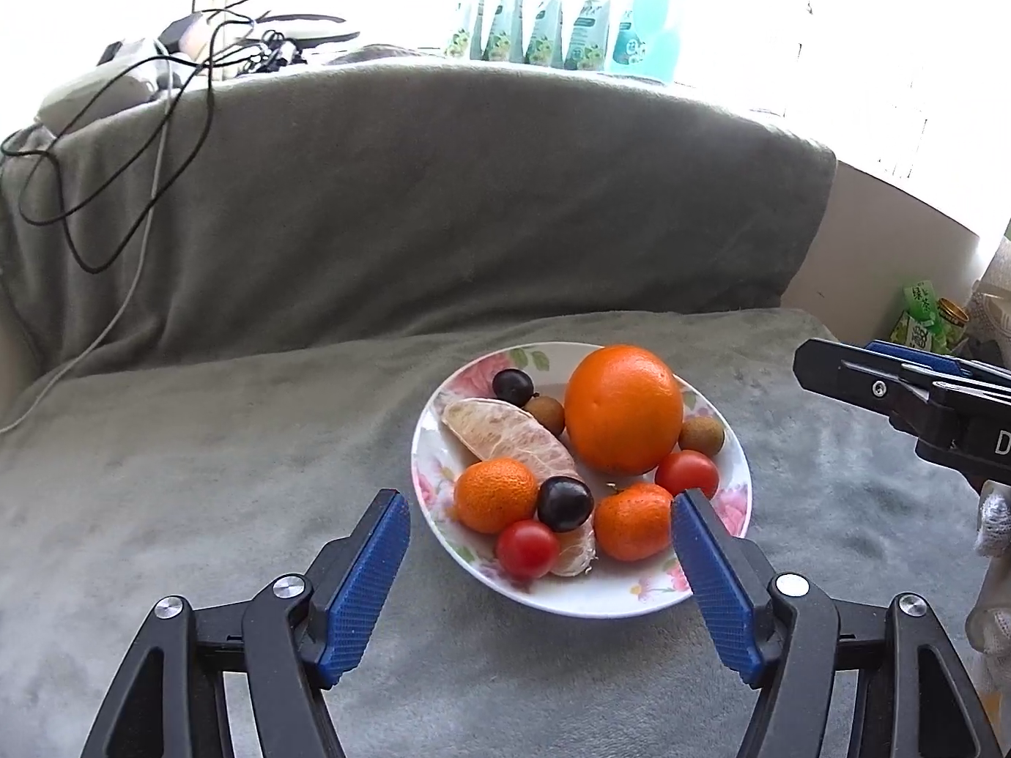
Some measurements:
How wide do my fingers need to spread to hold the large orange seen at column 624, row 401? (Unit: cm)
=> 6.2 cm.
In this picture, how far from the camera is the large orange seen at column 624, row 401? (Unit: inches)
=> 8.6 in.
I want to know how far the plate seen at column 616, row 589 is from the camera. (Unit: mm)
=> 178 mm.
